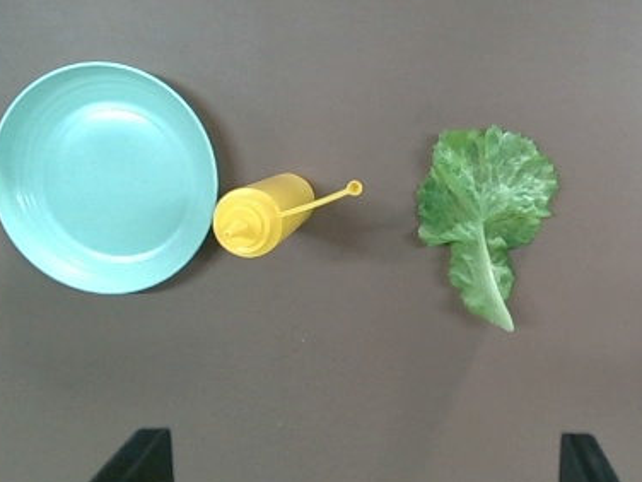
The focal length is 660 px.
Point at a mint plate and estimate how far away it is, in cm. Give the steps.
Pixel: (101, 176)
Endpoints: (75, 287), (130, 66)
Size in pixels = √((130 - 75)² + (287 - 66)²) = 228 px
True size ≈ 19.8 cm
Distance = focal length × true size / size in pixels = 660 × 19.8 / 228 = 57.3 cm
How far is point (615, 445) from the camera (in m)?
0.608
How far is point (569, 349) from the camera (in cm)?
59.8
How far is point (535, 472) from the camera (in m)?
0.613
